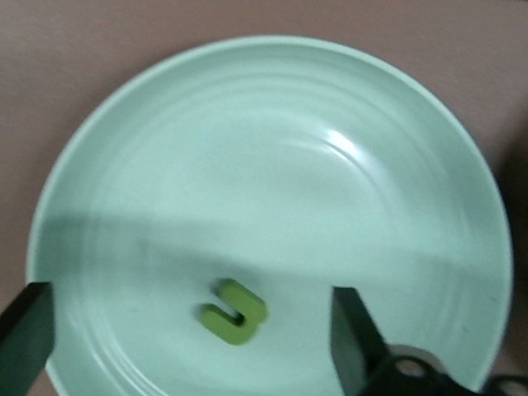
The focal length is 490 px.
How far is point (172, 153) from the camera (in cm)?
21.6
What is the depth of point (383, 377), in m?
0.10
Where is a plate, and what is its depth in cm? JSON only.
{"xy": [286, 167], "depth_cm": 22.0}
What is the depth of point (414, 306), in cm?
22.2
